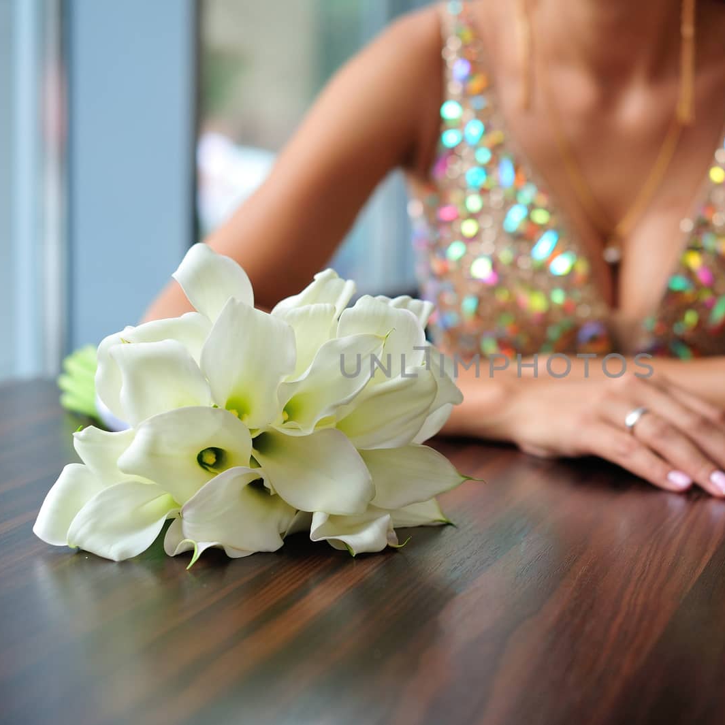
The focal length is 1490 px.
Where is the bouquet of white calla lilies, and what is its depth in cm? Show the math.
Position in the image: (259, 423)
Edges: (63, 470), (455, 384)
Size in pixels = √((455 − 63)² + (470 − 384)²) = 401 px
True size ≈ 22.0 cm
Depth = focal length × true size ÷ size in pixels = 1490 × 22.0 ÷ 401 = 81.7 cm
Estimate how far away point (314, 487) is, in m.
0.82
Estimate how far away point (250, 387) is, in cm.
80.4
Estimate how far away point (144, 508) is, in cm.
82.2
